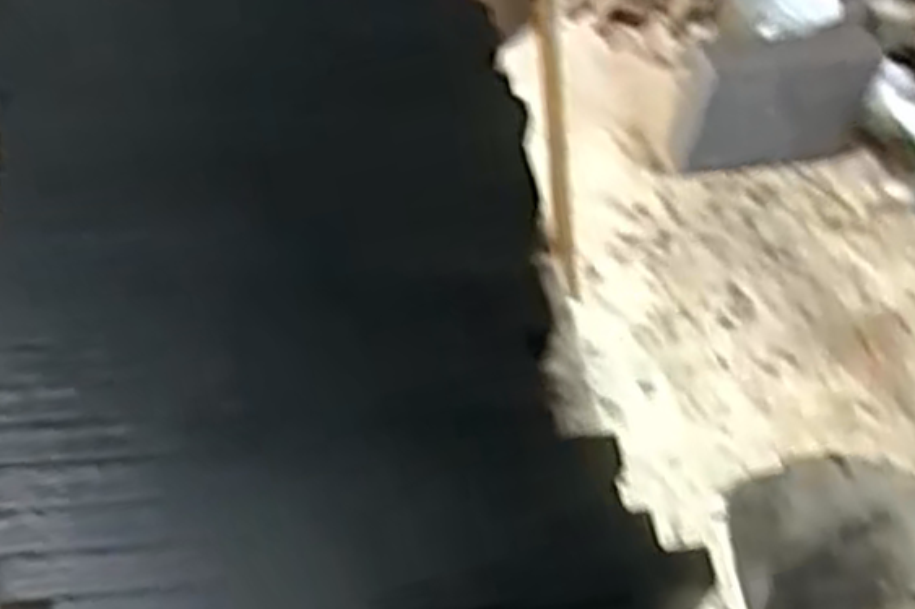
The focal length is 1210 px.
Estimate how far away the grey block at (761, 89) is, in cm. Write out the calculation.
Edge pixels: (672, 108), (870, 86)
Physical size ≈ 10.7 cm
Size in the image = sqrt((870 - 672)^2 + (108 - 86)^2) = 199 px
Depth = focal length * physical size / size in the image = 1210 * 10.7 / 199 = 65.1 cm
